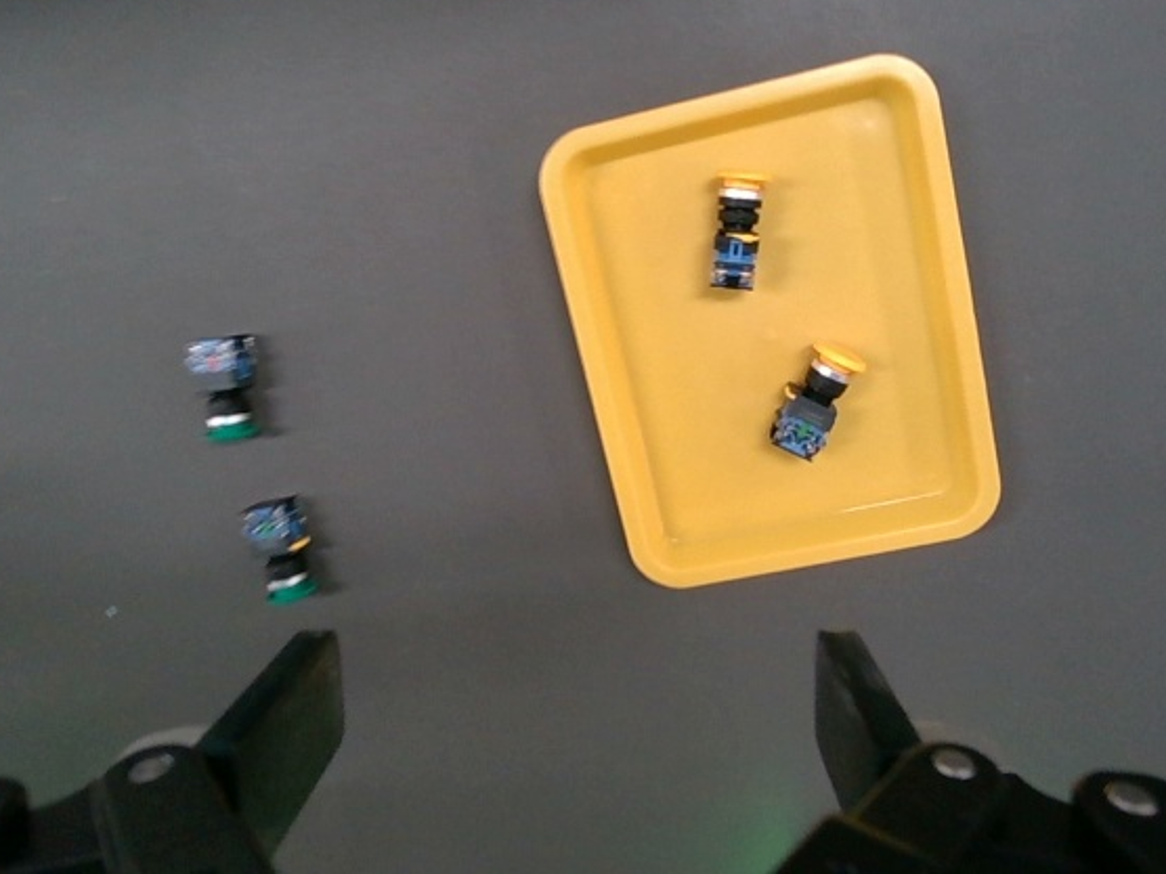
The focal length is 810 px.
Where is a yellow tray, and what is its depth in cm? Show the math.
Pixel: (691, 361)
Opposite edges: (729, 93), (820, 562)
Apparent size = √((820 − 729)² + (562 − 93)²) = 478 px
True size ≈ 33.2 cm
Distance from the camera = focal length × true size / apparent size = 810 × 33.2 / 478 = 56.3 cm
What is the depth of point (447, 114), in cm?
57.6
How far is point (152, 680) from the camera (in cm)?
69.0
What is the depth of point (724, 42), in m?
0.55
